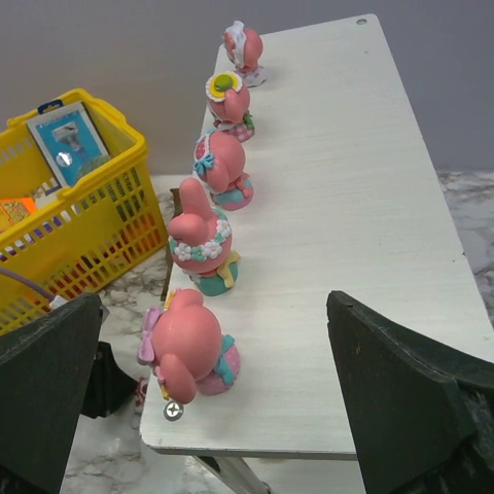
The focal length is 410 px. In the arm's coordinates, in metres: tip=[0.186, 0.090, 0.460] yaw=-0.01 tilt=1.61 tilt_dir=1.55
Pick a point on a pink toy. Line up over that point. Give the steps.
Pink toy: pixel (191, 357)
Where the gripper would land: (261, 405)
Offset right in the image ≈ -0.025 m
Offset up in the image ≈ 0.009 m
Image right, in the arm's axes = (cos(yaw), sin(yaw)) = (cos(-0.01), sin(-0.01)) = (1.000, -0.010)
Image up, in the arm's axes = (-sin(yaw), cos(yaw)) = (0.010, 1.000)
Move = offset right · image right + offset up · image up = -0.025 · (1.000, -0.010) + 0.009 · (0.010, 1.000) = (-0.025, 0.009) m
Target = tip + move = (0.186, 0.090) + (-0.025, 0.009) = (0.161, 0.099) m
Length of the move = √((-0.025)² + 0.009²) = 0.027 m
Already lined up (within 0.02 m)? 0.027 ≥ 0.02, so no
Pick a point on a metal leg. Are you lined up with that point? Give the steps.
Metal leg: pixel (233, 472)
Where the gripper would land: (261, 405)
Offset right in the image ≈ -0.050 m
Offset up in the image ≈ 0.003 m
Image right, in the arm's axes = (cos(yaw), sin(yaw)) = (cos(-0.01), sin(-0.01)) = (1.000, -0.010)
Image up, in the arm's axes = (-sin(yaw), cos(yaw)) = (0.010, 1.000)
Move = offset right · image right + offset up · image up = -0.050 · (1.000, -0.010) + 0.003 · (0.010, 1.000) = (-0.050, 0.004) m
Target = tip + move = (0.186, 0.090) + (-0.050, 0.004) = (0.136, 0.094) m
Length of the move = √((-0.050)² + 0.004²) = 0.050 m
Lined up (within 0.02 m)? 0.050 ≥ 0.02, so no
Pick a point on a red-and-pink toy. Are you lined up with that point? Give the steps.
Red-and-pink toy: pixel (242, 43)
Where the gripper would land: (261, 405)
Offset right in the image ≈ 0.015 m (as if seen from straight overhead; perspective puts the point's pixel left of the landing spot)
Offset up in the image ≈ 0.341 m
Image right, in the arm's axes = (cos(yaw), sin(yaw)) = (cos(-0.01), sin(-0.01)) = (1.000, -0.010)
Image up, in the arm's axes = (-sin(yaw), cos(yaw)) = (0.010, 1.000)
Move = offset right · image right + offset up · image up = 0.015 · (1.000, -0.010) + 0.341 · (0.010, 1.000) = (0.018, 0.341) m
Target = tip + move = (0.186, 0.090) + (0.018, 0.341) = (0.204, 0.431) m
Length of the move = √(0.018² + 0.341²) = 0.341 m
Lined up (within 0.02 m)? 0.341 ≥ 0.02, so no
